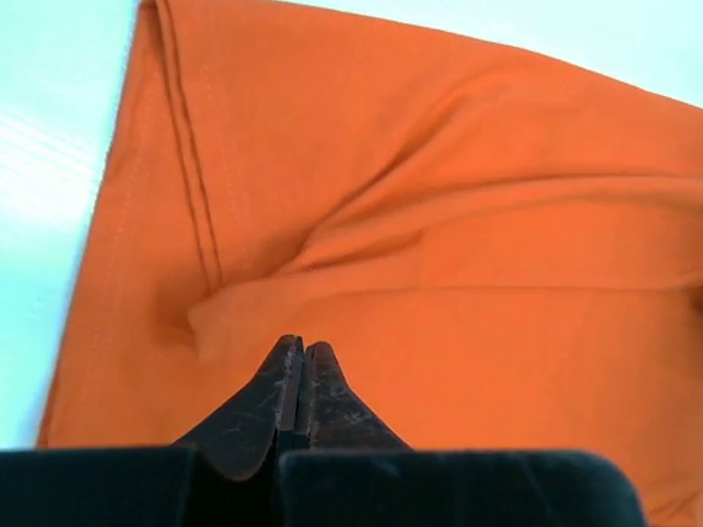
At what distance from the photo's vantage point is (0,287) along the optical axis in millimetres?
220

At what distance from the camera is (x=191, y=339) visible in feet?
0.824

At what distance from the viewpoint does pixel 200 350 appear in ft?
0.816

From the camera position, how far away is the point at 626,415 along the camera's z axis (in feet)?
1.231

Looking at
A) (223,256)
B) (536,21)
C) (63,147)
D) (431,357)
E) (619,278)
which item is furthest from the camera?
(619,278)

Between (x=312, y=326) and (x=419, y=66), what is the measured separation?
14.3cm

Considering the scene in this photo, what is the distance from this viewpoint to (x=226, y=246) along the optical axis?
0.255 meters

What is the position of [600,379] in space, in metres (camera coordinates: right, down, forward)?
(0.158, 0.074, 0.363)

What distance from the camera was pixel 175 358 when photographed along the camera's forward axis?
248 millimetres

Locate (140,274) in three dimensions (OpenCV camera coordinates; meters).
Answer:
(-0.091, 0.005, 0.241)

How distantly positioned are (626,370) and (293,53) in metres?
0.287

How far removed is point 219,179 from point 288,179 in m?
0.033

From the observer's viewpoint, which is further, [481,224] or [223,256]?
[481,224]

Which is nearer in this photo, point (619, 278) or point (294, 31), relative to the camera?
point (294, 31)

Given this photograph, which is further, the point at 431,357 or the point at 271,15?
the point at 431,357

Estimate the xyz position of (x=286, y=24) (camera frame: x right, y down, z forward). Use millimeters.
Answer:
(-30, -110, 264)

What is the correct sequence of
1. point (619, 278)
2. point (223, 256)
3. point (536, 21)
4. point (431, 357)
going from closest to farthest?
point (223, 256) < point (431, 357) < point (536, 21) < point (619, 278)

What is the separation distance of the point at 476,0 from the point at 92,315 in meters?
0.252

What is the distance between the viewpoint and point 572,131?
343 mm

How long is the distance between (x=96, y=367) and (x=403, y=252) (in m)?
0.154

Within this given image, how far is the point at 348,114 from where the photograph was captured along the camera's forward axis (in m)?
0.278

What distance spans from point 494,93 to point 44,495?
0.318m

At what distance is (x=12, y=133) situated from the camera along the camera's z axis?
0.220 meters
